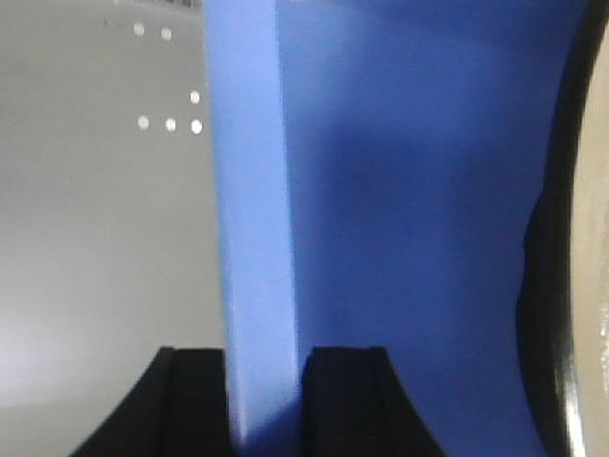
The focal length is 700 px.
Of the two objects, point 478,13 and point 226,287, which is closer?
point 226,287

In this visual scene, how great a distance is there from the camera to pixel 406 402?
0.09 m

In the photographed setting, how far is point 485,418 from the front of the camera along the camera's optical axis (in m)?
0.20

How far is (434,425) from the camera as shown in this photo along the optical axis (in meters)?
0.18

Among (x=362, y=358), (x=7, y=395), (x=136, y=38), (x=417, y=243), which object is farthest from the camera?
(x=136, y=38)

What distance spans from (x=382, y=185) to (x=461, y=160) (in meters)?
0.03

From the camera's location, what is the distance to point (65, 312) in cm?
111.8

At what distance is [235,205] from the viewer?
4.22 inches

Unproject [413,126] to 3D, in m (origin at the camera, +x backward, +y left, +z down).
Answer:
(-0.212, -0.033, -0.031)

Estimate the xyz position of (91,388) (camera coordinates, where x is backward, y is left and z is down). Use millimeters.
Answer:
(-1138, 351, 265)

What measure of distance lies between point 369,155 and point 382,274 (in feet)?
0.12

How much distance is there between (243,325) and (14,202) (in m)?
1.07

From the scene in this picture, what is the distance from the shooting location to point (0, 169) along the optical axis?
106.5 centimetres

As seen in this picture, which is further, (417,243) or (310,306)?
(417,243)

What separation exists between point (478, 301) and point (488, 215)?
2.7 cm

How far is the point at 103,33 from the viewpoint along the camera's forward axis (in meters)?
1.19

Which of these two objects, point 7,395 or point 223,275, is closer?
point 223,275

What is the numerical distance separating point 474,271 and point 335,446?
136mm

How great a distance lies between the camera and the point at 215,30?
0.11 m

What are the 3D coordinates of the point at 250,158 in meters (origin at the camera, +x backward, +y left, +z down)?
(-0.109, 0.008, -0.011)

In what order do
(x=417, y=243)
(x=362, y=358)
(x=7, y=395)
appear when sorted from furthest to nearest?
(x=7, y=395), (x=417, y=243), (x=362, y=358)

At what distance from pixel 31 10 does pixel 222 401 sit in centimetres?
116.6

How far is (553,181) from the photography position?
125 millimetres
